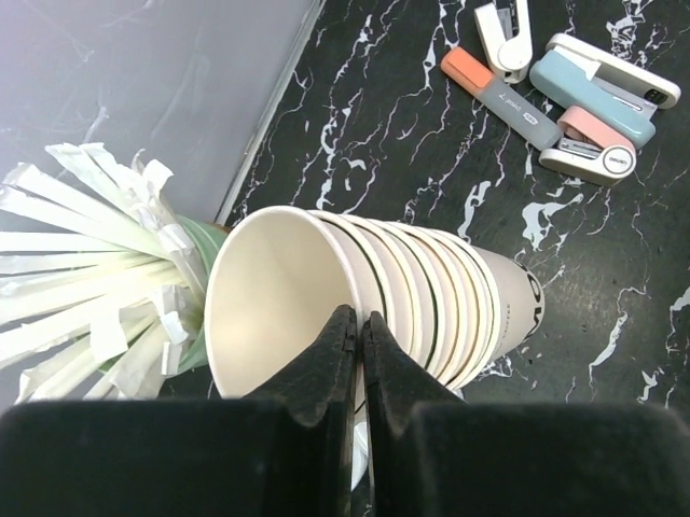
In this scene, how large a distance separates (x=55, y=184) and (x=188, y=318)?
108 millimetres

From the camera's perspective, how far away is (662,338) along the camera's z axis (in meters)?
0.34

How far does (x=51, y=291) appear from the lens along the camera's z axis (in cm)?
25.3

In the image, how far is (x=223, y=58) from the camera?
40.4 centimetres

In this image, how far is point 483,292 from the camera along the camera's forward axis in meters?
0.21

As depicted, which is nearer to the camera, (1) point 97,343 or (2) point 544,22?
(1) point 97,343

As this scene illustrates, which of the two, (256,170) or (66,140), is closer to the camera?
(66,140)

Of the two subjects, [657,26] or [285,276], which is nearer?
[285,276]

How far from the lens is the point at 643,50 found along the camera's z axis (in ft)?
1.19

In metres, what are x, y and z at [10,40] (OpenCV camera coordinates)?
(-0.180, -0.117, 0.258)

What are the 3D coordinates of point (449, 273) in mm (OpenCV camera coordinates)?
(44, 6, 195)

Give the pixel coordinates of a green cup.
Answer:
[201, 243]

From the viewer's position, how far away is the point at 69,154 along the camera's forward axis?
236 millimetres

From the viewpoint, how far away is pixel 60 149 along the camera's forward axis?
0.23m

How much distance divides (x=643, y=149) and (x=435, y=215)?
0.17 meters

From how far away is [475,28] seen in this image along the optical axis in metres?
0.40

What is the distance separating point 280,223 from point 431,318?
0.215ft

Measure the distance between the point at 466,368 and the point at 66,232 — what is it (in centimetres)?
24.9
